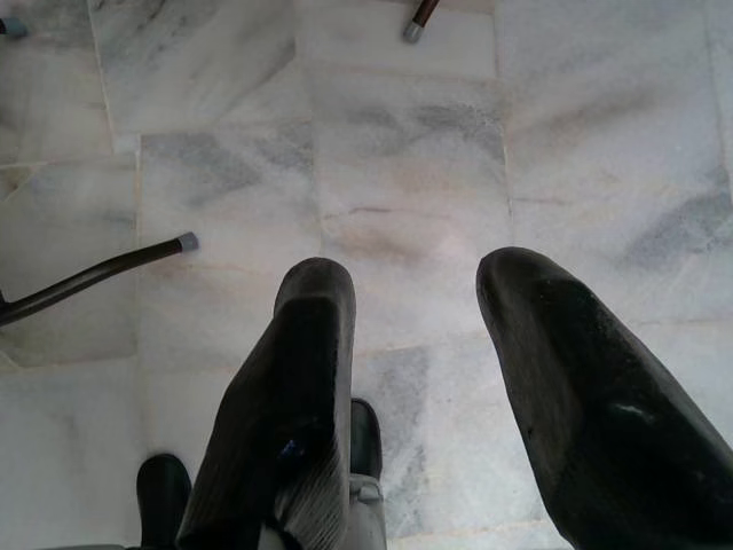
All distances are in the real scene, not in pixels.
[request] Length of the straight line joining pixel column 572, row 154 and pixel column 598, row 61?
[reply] About 159 mm
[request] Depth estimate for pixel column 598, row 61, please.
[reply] About 712 mm
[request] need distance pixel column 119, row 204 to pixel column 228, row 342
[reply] About 269 mm
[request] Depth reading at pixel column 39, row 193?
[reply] About 705 mm
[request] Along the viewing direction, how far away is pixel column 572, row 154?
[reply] About 690 mm
